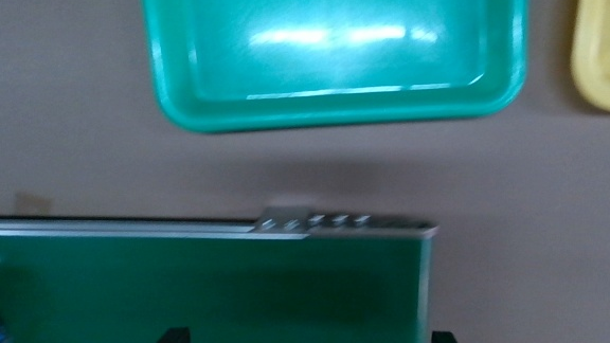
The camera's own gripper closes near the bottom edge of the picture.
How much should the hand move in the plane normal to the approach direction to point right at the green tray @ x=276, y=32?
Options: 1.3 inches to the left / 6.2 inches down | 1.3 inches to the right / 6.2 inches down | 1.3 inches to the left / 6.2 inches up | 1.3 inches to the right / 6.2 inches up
1.3 inches to the left / 6.2 inches up

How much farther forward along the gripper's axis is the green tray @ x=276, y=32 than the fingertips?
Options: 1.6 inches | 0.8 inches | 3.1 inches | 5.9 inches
5.9 inches

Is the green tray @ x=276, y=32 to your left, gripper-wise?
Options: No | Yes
Yes

